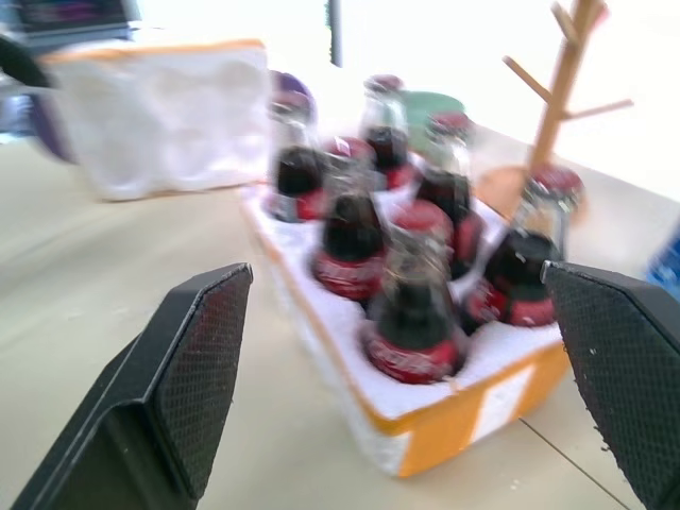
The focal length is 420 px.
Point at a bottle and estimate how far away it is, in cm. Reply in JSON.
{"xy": [301, 165], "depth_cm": 32.8}
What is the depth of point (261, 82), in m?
0.487
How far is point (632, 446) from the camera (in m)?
0.069
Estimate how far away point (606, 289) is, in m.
0.077
